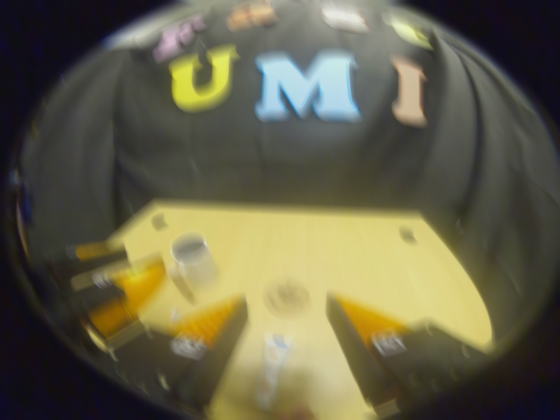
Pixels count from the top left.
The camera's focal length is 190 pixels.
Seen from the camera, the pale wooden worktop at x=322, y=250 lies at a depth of 46.5 cm.
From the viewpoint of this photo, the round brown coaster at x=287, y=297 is 33.4 cm away.
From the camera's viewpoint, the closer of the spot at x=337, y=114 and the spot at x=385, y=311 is the spot at x=385, y=311.
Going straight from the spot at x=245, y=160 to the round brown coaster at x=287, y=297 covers 55.1 cm.
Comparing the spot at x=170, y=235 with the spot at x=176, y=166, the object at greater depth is the spot at x=176, y=166.
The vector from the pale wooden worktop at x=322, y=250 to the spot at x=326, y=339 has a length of 26.4 cm.
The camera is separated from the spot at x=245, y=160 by 67.4 cm.
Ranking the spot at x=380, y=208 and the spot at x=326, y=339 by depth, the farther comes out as the spot at x=380, y=208.
